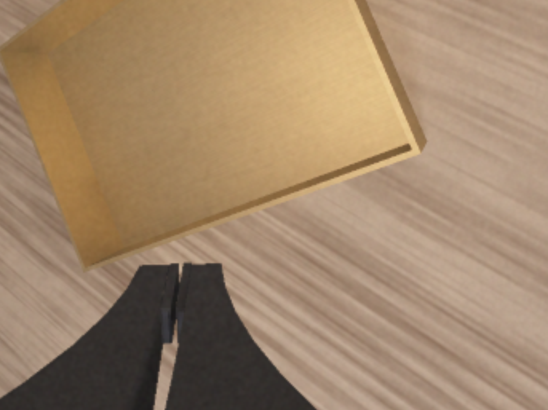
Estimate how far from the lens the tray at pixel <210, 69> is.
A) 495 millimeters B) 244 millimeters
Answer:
B) 244 millimeters
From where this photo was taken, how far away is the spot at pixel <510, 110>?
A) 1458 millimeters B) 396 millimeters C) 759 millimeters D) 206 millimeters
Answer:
D) 206 millimeters
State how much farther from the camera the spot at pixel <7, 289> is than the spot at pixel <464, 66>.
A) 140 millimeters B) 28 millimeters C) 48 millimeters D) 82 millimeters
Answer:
A) 140 millimeters
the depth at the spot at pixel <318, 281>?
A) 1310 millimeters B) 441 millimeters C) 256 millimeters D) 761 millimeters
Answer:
C) 256 millimeters
